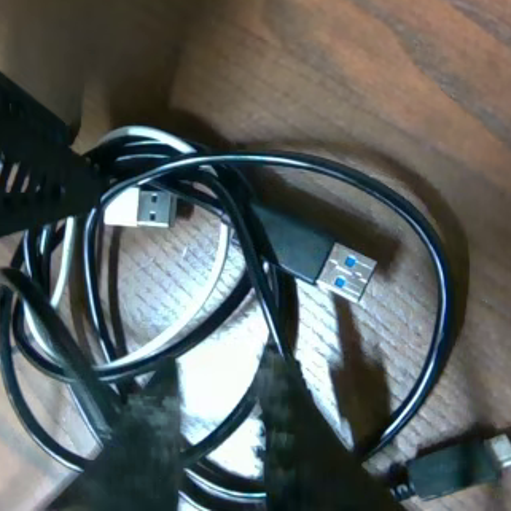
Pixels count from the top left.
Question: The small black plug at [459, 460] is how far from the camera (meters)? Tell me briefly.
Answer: That's 0.131 metres.

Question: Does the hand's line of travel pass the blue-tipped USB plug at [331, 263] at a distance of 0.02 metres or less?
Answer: No

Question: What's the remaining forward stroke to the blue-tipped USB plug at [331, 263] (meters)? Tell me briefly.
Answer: Around 0.051 metres to go.

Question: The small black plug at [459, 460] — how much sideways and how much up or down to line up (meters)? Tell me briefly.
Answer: The offset is 0.065 metres to the right and 0.039 metres down.

